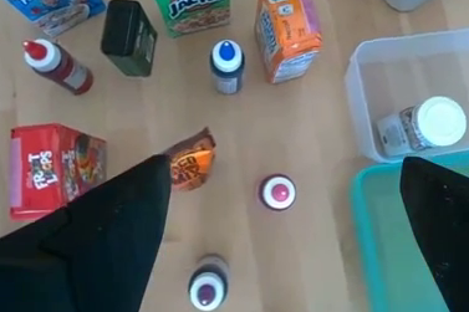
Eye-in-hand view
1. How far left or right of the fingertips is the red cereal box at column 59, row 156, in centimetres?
16.7 to the left
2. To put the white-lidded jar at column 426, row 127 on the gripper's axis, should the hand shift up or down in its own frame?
down
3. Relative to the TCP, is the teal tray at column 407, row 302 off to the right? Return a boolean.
True
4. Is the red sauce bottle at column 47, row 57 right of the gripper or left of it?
left
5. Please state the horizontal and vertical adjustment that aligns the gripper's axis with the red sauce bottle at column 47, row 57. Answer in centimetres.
19.7 to the left and 3.2 down
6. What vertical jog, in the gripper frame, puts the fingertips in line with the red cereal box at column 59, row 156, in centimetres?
9.7 down
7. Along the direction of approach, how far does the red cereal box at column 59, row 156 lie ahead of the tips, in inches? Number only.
7.7
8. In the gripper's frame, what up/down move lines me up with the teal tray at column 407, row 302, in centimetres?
29.1 down
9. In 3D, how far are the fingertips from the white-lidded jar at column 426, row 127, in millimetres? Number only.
285
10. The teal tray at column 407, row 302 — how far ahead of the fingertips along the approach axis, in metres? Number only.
0.232
